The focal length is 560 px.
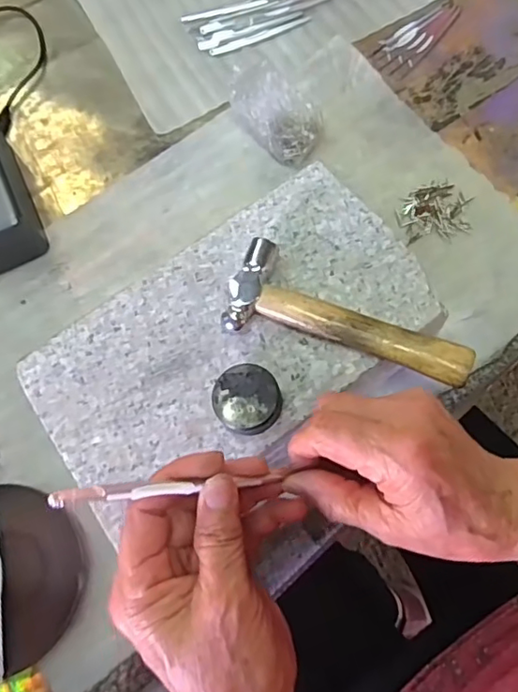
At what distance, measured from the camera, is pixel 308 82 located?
49.5 centimetres

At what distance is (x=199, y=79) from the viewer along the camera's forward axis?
51.8 cm

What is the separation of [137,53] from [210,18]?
3.03 inches

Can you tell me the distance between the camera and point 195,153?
49.4 centimetres

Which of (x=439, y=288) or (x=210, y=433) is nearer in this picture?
(x=210, y=433)

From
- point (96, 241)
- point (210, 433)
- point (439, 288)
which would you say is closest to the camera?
point (210, 433)

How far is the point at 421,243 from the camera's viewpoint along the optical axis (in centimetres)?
44.0

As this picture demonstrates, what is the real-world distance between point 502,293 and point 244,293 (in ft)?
0.69

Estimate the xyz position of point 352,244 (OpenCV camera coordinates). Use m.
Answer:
(0.063, -0.068, 0.364)

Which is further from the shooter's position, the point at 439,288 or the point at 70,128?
the point at 70,128

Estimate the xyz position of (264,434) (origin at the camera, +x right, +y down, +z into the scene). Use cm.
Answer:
(0.5, 5.0, 33.3)

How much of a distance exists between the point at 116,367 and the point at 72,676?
0.661 ft

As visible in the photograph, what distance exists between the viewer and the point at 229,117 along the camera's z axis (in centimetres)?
49.4

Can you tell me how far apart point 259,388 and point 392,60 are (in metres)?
0.36

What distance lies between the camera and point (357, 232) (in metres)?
0.37

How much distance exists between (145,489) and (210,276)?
0.16 metres

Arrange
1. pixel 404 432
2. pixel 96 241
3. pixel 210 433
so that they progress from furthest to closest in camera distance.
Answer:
1. pixel 96 241
2. pixel 210 433
3. pixel 404 432

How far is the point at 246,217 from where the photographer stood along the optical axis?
14.96 inches

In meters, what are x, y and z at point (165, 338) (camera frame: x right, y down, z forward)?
(-0.056, -0.006, 0.359)

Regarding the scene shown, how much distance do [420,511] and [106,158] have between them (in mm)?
408

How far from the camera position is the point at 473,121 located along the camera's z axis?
47.7 cm

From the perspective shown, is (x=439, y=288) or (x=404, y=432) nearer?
(x=404, y=432)

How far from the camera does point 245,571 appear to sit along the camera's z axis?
0.25 metres
